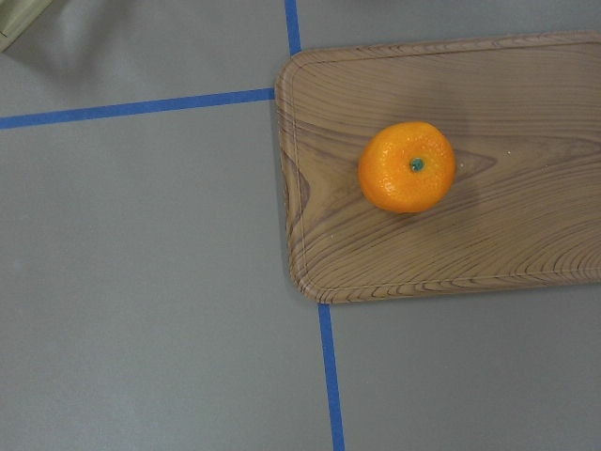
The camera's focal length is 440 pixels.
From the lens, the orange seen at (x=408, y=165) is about 12.7 inches away.
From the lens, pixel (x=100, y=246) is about 15.1 inches away.
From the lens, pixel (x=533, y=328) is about 15.1 inches away.
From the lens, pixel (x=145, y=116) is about 15.2 inches away.
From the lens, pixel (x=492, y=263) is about 14.7 inches away.
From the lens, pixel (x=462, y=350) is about 15.1 inches away.
